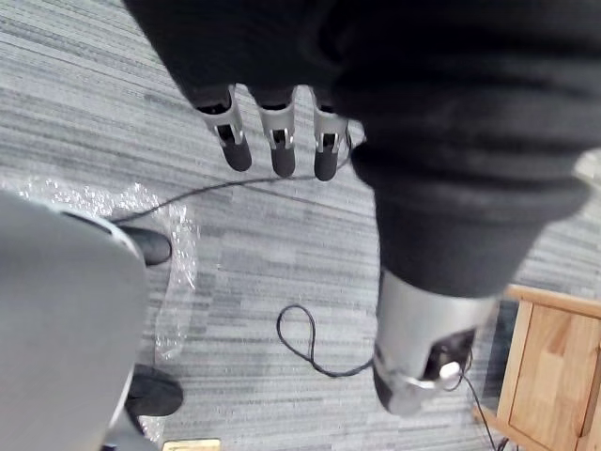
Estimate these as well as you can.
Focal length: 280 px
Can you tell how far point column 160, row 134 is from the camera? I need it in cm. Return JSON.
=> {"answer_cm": 53.8}
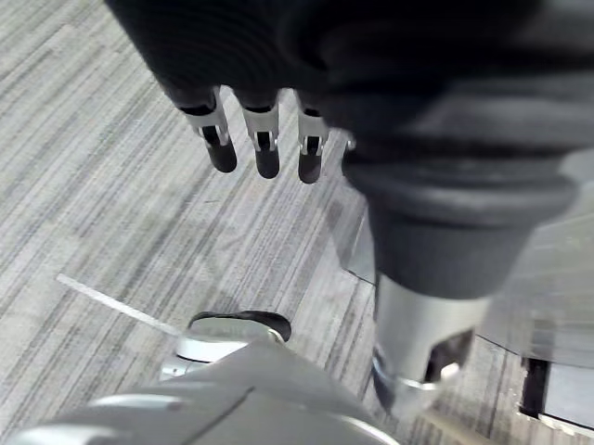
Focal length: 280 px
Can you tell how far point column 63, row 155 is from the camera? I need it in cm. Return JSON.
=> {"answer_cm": 56.7}
